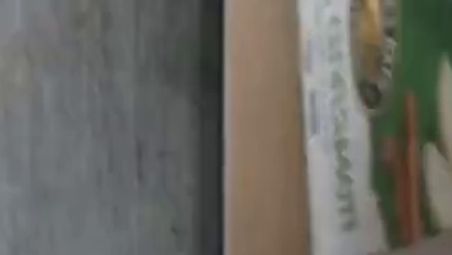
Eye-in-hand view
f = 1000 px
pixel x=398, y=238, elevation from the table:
85mm
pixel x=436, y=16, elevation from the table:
124mm
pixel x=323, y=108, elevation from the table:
35mm
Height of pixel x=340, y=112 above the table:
52mm
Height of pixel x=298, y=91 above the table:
0mm
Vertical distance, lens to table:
353mm
